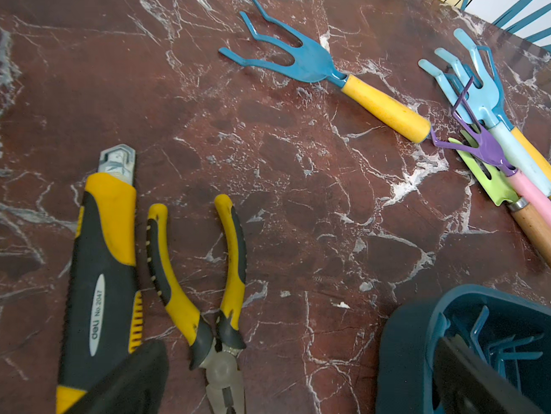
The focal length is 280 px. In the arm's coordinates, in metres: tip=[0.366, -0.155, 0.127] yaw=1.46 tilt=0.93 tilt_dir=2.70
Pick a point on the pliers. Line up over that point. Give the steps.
Pliers: at (217, 348)
Spot straight below the gripper: (237, 334)
Offset right in the image ≈ -0.011 m
Offset up in the image ≈ -0.007 m
Image right, in the arm's axes = (cos(yaw), sin(yaw)) = (cos(1.46), sin(1.46)) = (0.111, 0.994)
Image up, in the arm's axes = (-sin(yaw), cos(yaw)) = (-0.994, 0.111)
Move = offset right × image right + offset up × image up = -0.011 × (0.111, 0.994) + (-0.007) × (-0.994, 0.111) = (0.006, -0.012) m
New position = tip + move = (0.366, -0.155) + (0.006, -0.012) = (0.372, -0.167) m
Length of the move = √(0.006² + (-0.012)²) = 0.013 m
Lined up before moving (within 0.02 m)? 0.013 < 0.02, so yes
